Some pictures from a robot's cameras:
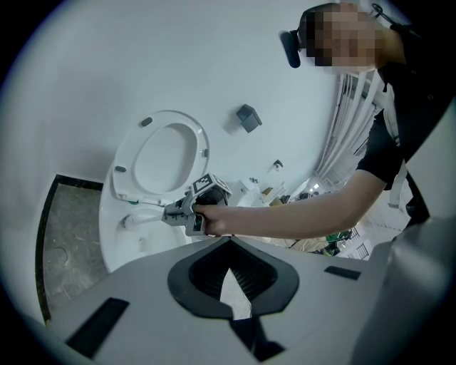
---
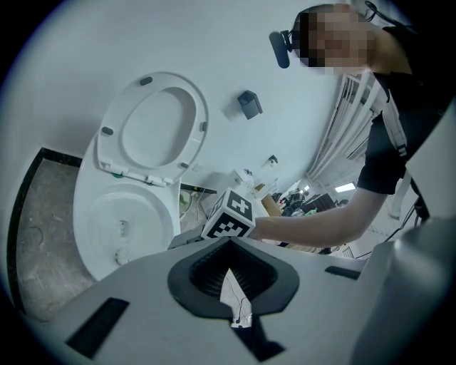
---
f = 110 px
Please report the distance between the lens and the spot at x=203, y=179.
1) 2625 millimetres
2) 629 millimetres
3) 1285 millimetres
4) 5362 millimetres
3
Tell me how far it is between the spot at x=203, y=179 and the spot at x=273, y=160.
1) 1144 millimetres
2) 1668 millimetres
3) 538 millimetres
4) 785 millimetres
1
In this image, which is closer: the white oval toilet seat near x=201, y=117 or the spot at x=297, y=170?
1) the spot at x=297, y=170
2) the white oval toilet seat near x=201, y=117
2
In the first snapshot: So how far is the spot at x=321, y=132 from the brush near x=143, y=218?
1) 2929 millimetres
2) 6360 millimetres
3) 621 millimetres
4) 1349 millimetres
1
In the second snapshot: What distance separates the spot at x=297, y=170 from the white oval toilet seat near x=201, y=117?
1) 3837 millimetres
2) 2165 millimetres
1
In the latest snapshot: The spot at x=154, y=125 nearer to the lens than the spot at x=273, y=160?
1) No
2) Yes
2
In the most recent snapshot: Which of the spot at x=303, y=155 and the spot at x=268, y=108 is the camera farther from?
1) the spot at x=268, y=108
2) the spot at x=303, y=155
2
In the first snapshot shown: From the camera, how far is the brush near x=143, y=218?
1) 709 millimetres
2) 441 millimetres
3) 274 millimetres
2
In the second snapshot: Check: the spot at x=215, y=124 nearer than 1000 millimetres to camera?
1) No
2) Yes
2
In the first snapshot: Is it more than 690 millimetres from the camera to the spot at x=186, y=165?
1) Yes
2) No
2
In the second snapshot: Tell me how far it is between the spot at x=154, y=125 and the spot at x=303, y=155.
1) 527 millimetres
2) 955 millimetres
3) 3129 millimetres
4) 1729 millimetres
3
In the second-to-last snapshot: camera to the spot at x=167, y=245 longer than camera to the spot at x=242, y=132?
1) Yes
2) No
2
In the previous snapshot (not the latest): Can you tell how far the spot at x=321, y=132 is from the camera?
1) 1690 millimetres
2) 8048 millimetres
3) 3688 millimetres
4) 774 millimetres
1
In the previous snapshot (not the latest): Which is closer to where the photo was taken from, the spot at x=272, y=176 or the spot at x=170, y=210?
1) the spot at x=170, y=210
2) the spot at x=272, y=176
1
